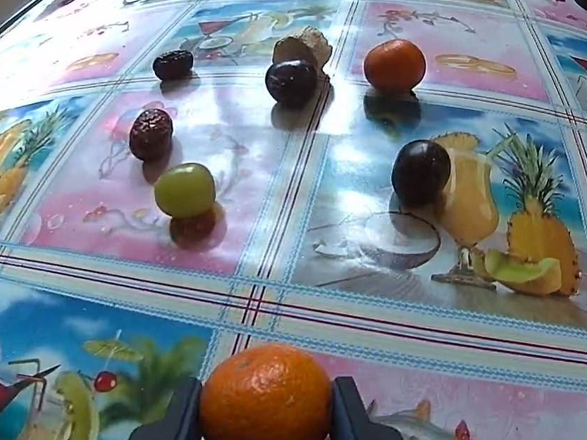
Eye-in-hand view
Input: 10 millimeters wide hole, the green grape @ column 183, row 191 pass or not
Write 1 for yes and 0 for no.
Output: 0
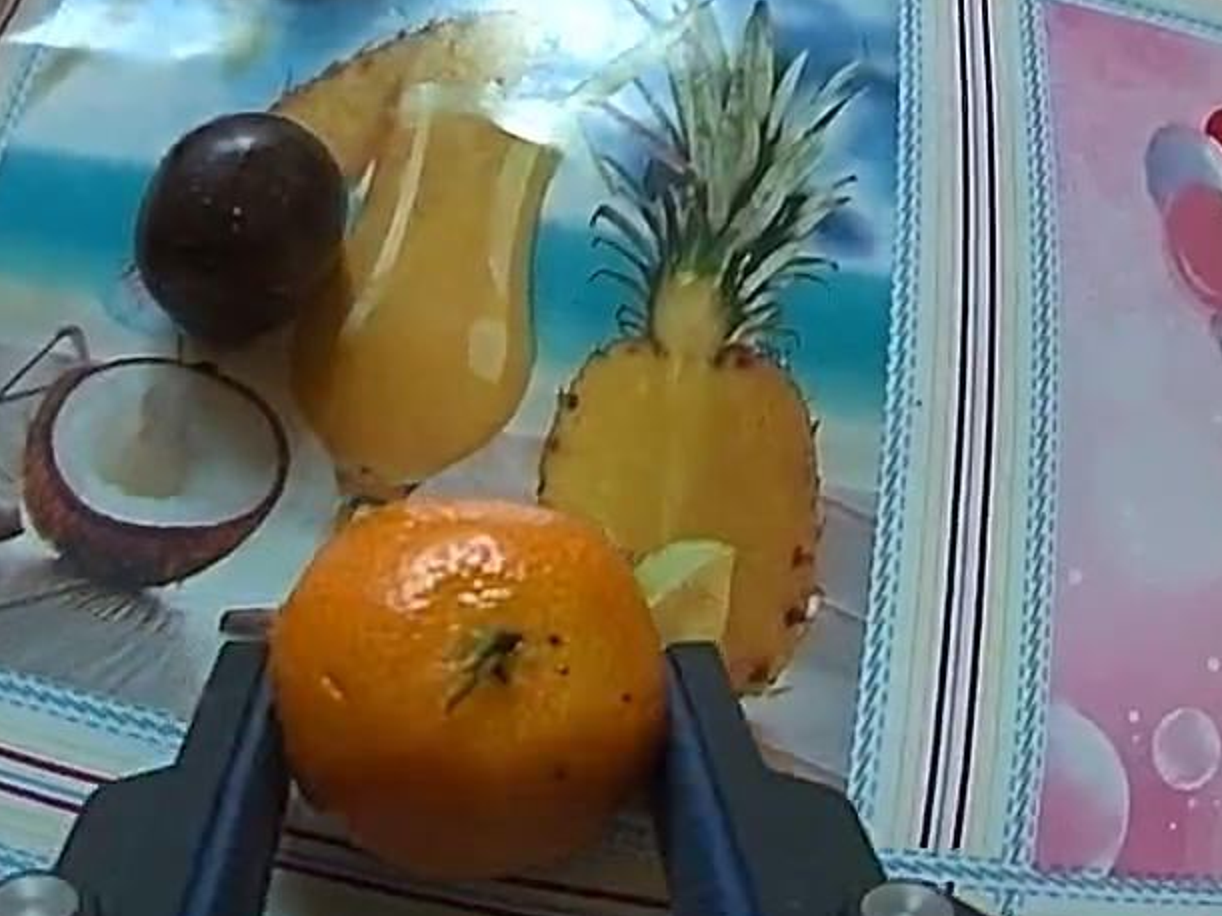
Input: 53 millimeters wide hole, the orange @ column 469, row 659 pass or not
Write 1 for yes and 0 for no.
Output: 1
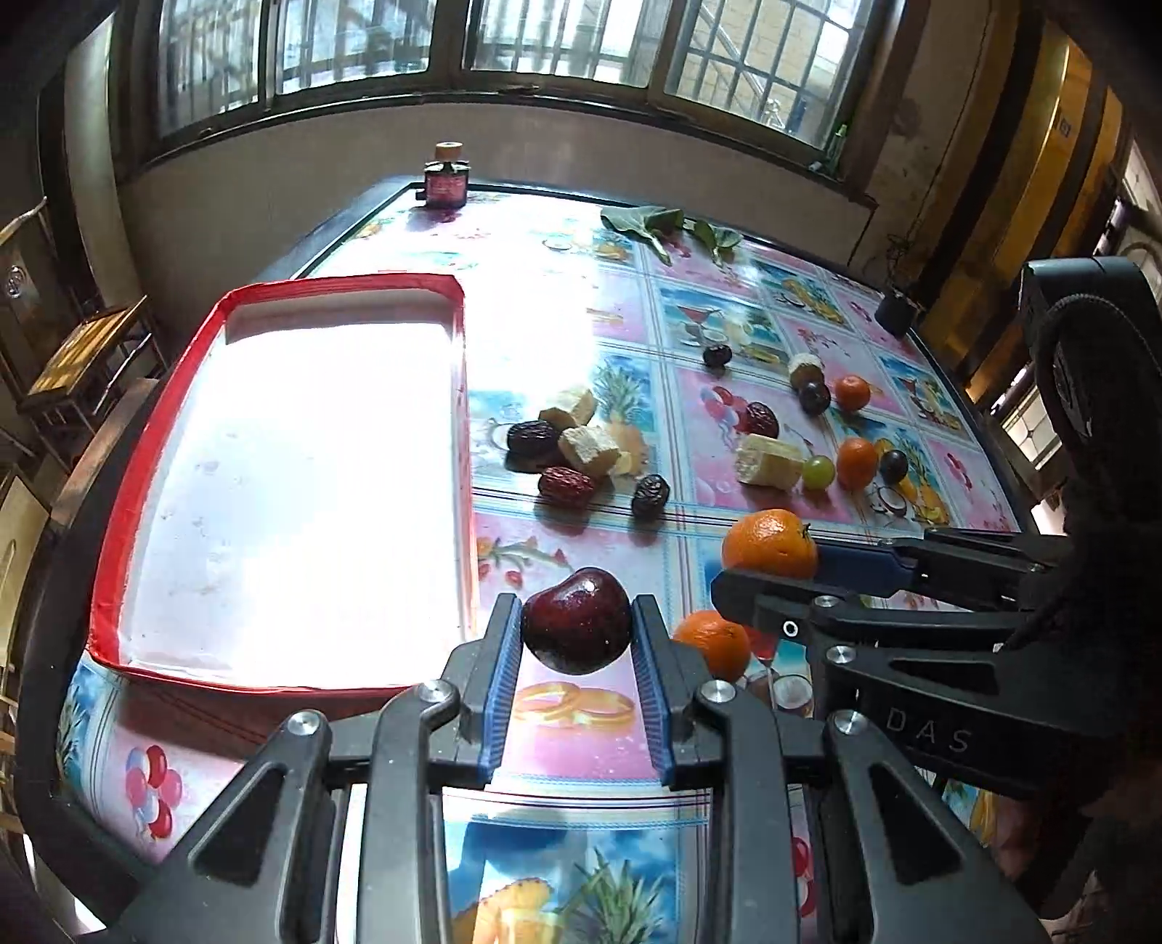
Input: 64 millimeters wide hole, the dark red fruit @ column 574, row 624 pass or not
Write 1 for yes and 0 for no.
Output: 1
